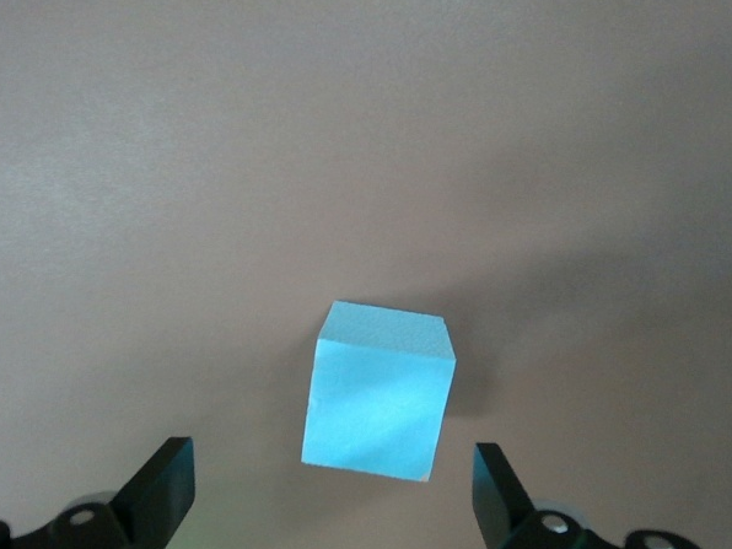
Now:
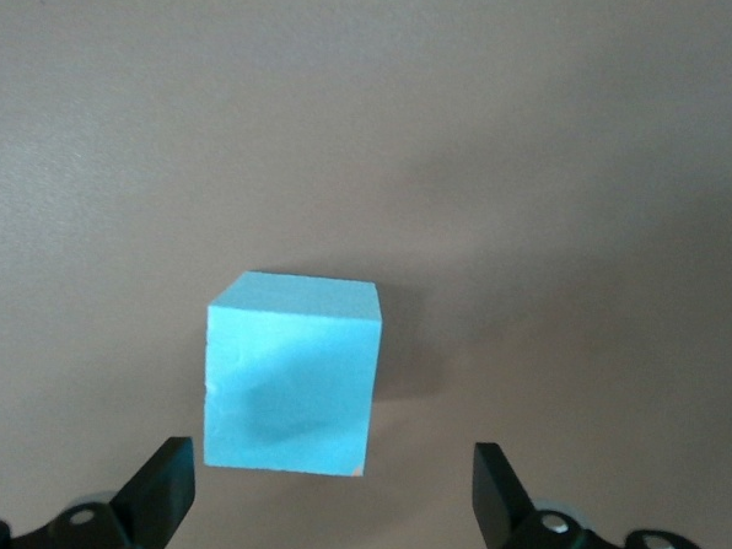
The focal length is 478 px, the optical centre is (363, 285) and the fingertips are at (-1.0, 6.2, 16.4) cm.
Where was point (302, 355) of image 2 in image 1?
[387, 382]
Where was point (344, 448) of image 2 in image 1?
[415, 459]
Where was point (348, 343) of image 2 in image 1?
[426, 375]
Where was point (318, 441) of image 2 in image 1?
[395, 451]
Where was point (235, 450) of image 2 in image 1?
[327, 453]
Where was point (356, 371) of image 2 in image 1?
[430, 398]
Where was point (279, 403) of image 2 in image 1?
[366, 419]
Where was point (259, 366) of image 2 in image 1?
[353, 389]
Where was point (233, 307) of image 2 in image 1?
[337, 341]
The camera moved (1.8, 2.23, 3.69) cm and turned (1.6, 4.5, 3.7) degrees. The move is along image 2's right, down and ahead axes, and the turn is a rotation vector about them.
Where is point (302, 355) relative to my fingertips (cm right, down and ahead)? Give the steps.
Same point in image 1: (387, 382)
Lens distortion: small
Without the rotation = (387, 382) rotated by (-1.6, -4.5, -3.7) degrees = (356, 395)
Disparity in x = 356 - 302 = 54 px
Pixels from centre = 356 - 363 = -7 px
Depth = (focal length * move right - pixels from centre * move ahead) / disparity = (478 * 1.8 - (-7) * 3.69) / 54 = (860.4 - (-25.83)) / 54 = 886.23 / 54 = 16.4 cm
Right of the camera = (x - centre x) * depth / focal length = (302 - 363) * 16.4 / 478 = -2.1 cm
Down from the camera = (y - centre y) * depth / focal length = (355 - 285) * 16.4 / 478 = 2.4 cm
Offset = (right, down, depth) - fingertips = (-2.1, 2.4, 16.4) - (-1.0, 6.2, 16.4) = (-1.1, -3.8, 0.0) cm
If I closed now, would that point be between the fingertips? no
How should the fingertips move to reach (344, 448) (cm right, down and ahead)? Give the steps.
Same point in image 1: (415, 459)
Lens distortion: small
Without the rotation = (415, 459) rotated by (-1.6, -4.5, -3.7) degrees = (389, 471)
Disparity in x = 389 - 344 = 45 px
Pixels from centre = 389 - 363 = 26 px
Depth = (focal length * move right - pixels from centre * move ahead) / disparity = (478 * 1.8 - 26 * 3.69) / 45 = (860.4 - 95.94) / 45 = 764.46 / 45 = 17.0 cm
Right of the camera = (x - centre x) * depth / focal length = (344 - 363) * 17.0 / 478 = -0.7 cm
Down from the camera = (y - centre y) * depth / focal length = (448 - 285) * 17.0 / 478 = 5.8 cm
Offset = (right, down, depth) - fingertips = (-0.7, 5.8, 17.0) - (-1.0, 6.2, 16.4) = (0.3, -0.4, 0.6) cm
If I closed now, would that point be between the fingertips? maybe
